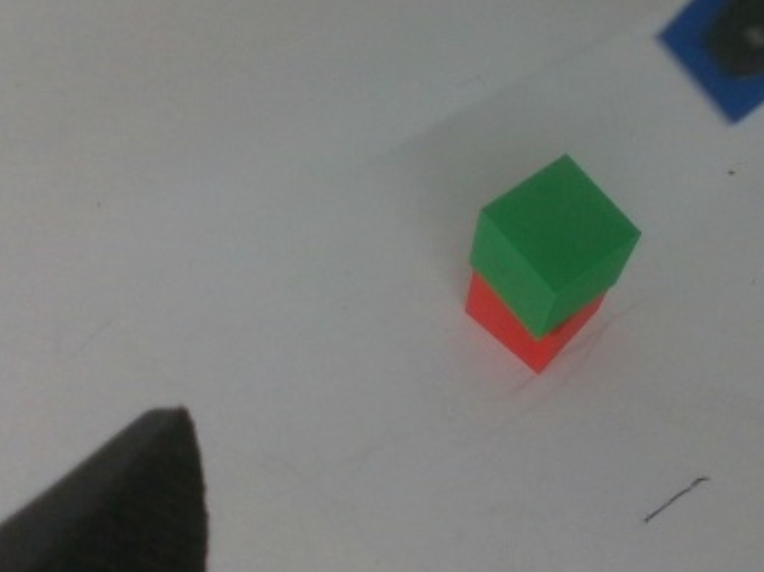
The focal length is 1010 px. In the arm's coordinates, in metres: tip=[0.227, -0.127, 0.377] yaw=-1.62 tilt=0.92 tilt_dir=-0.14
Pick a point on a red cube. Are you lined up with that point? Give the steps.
Red cube: at (508, 323)
Spot straight below the gripper: below the image
Gap right in the image ≈ 0.042 m
Gap up in the image ≈ 0.173 m
Image right, in the arm's axes = (cos(yaw), sin(yaw)) = (cos(-1.62), sin(-1.62)) = (-0.049, -0.999)
Image up, in the arm's axes = (-sin(yaw), cos(yaw)) = (0.999, -0.049)
Move = gap right · image right + gap up · image up = 0.042 · (-0.049, -0.999) + 0.173 · (0.999, -0.049) = (0.171, -0.050) m
New position = tip + move = (0.227, -0.127) + (0.171, -0.050) = (0.398, -0.177) m
Length of the move = √(0.171² + (-0.050)²) = 0.178 m
Lined up (within 0.02 m)? 0.178 ≥ 0.02, so no
